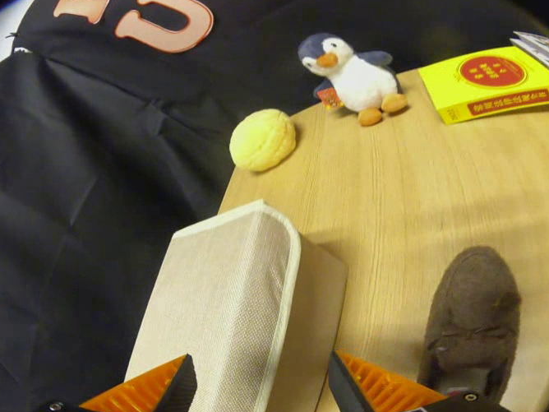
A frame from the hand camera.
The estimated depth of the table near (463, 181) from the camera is 330 millimeters.
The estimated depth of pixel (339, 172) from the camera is 532 millimeters.
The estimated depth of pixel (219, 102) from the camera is 1062 millimeters.
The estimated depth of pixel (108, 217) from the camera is 886 millimeters.
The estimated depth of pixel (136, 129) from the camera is 1070 millimeters.
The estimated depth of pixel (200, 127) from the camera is 1180 millimeters.
